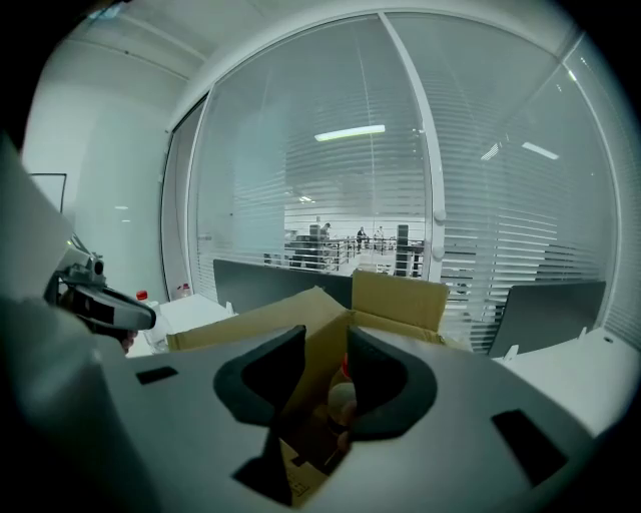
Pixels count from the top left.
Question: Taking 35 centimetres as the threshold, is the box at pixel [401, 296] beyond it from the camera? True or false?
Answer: False

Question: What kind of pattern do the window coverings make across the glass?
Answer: Thin horizontal stripes

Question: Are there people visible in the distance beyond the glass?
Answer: Yes, a few

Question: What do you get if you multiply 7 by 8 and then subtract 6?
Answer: 50

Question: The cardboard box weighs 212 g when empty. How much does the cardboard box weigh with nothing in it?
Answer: 212 g

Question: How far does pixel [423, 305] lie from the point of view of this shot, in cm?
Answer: 21.7 centimetres

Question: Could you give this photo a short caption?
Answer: Gripper reaching into a box in an office

